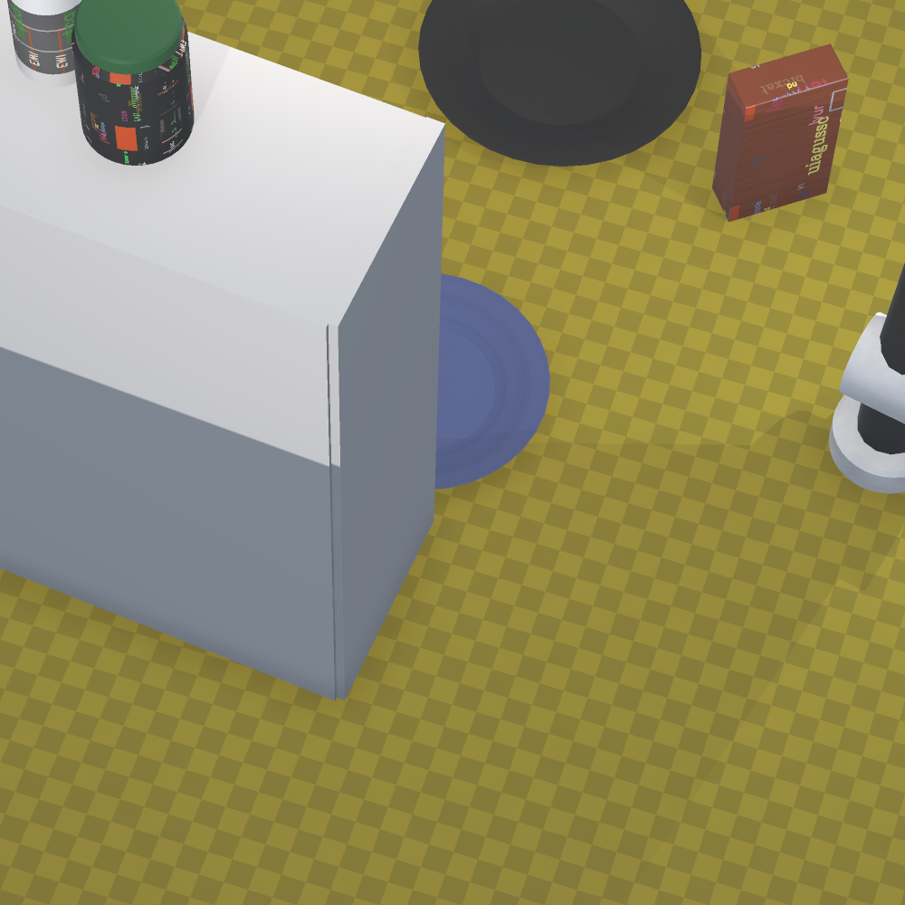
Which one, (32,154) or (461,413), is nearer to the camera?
(32,154)

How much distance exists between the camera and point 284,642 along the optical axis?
2.808 m

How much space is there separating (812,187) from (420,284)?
646mm

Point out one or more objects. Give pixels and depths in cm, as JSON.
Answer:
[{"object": "jar", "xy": [133, 79], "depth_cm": 234.3}, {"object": "plate", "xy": [560, 73], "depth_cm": 317.7}]

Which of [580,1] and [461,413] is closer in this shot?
[461,413]

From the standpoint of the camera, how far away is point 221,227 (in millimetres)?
2408

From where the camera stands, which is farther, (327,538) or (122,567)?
(122,567)

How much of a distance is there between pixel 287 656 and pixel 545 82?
641mm

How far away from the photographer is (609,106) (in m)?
3.159

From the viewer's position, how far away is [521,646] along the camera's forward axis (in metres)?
2.890

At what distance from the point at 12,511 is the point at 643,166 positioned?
680 millimetres

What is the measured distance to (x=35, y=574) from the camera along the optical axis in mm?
2898

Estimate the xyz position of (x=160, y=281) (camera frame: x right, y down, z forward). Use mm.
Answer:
(-200, -117, 2410)

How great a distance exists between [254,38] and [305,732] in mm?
697

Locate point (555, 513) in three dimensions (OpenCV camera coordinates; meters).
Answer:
(0.086, 0.051, 2.953)

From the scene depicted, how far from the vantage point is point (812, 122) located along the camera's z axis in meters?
3.012

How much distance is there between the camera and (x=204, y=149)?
2.441 metres

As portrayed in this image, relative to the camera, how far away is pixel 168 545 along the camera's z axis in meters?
2.749
